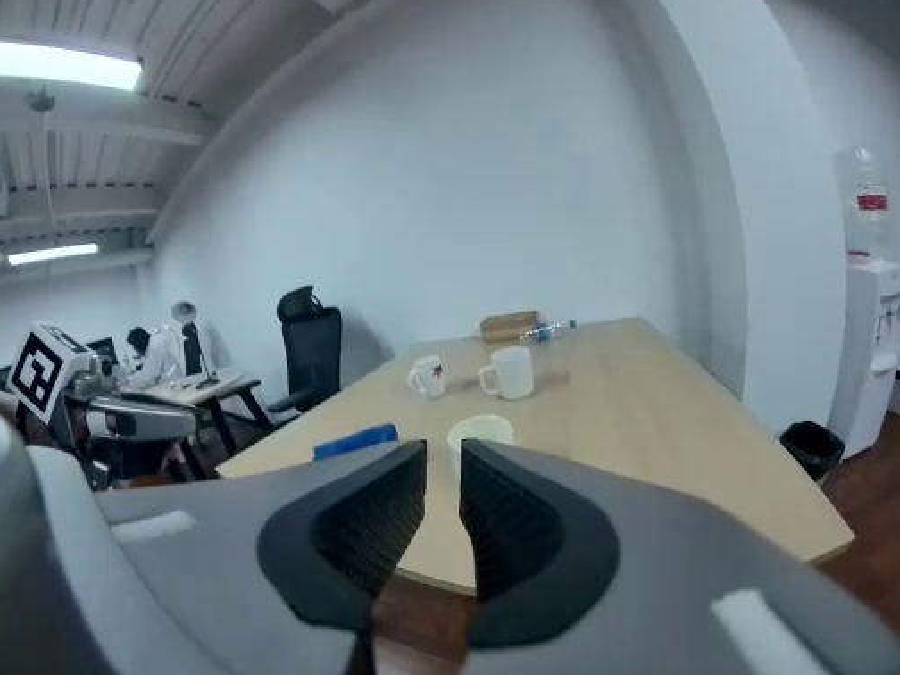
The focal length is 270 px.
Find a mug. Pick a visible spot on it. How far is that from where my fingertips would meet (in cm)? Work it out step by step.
Where the fingertips would meet: pixel (432, 435), depth: about 10.7 cm
Mug: pixel (509, 379), depth: about 55.8 cm
Ahead = object depth - fingertip depth = 55.8 - 10.7 = 45.1 cm
Right of the fingertips: about 13.7 cm
Down from the fingertips: about 9.8 cm
Straight-line distance = sqrt(ahead^2 + right^2 + down^2) = sqrt(45.1^2 + 13.7^2 + 9.8^2) = 48.1 cm
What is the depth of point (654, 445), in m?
0.309
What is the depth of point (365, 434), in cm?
43.1
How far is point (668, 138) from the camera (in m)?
0.736
